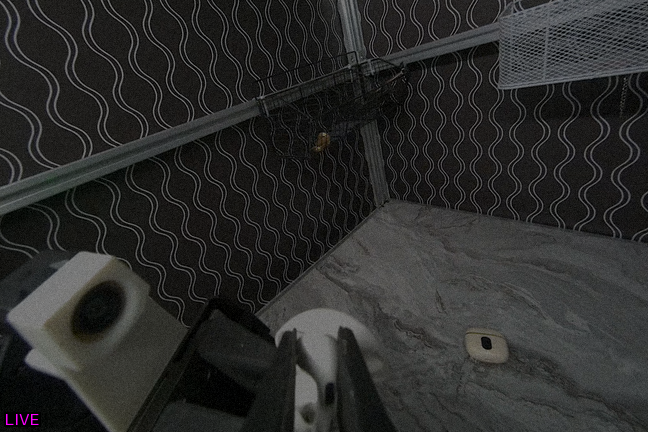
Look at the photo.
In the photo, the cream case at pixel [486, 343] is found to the right of the gripper.
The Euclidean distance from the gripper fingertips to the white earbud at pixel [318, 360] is 0.7 inches.
